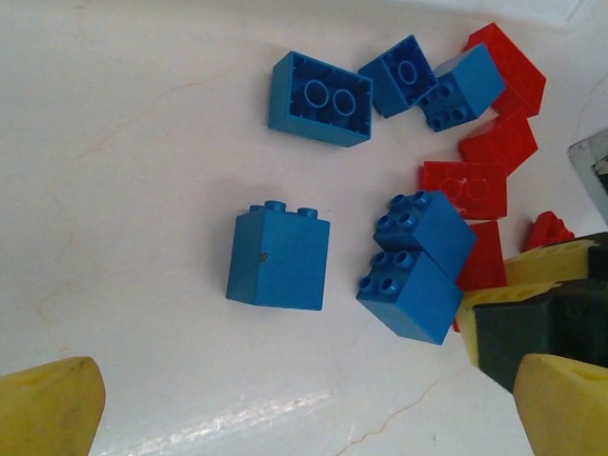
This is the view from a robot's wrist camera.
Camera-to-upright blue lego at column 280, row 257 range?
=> 0.166 m
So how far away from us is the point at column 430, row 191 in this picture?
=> 0.220 m
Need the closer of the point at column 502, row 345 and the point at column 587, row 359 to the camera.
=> the point at column 587, row 359
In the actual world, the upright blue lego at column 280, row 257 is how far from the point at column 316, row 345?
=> 0.065 m
